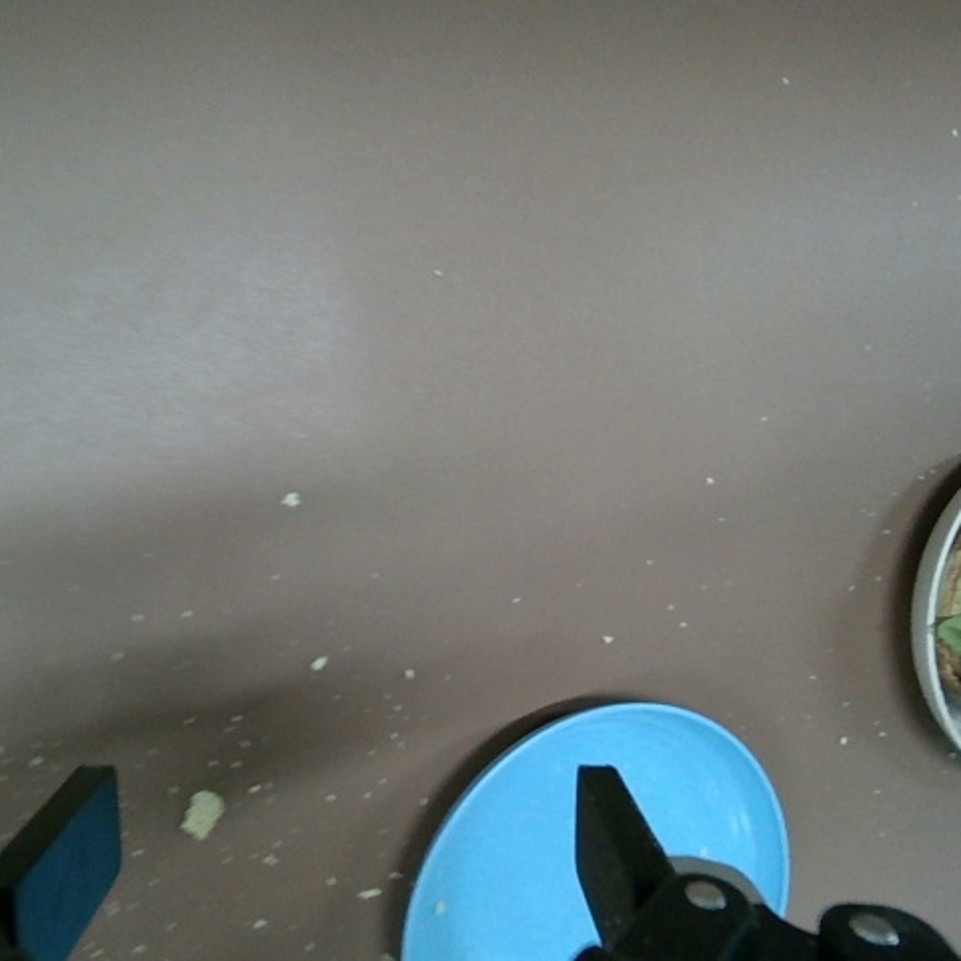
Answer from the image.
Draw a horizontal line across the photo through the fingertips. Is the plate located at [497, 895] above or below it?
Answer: below
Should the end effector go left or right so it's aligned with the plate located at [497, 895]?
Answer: right
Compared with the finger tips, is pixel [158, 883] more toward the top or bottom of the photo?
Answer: bottom
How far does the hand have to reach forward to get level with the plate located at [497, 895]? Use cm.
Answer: 17.5
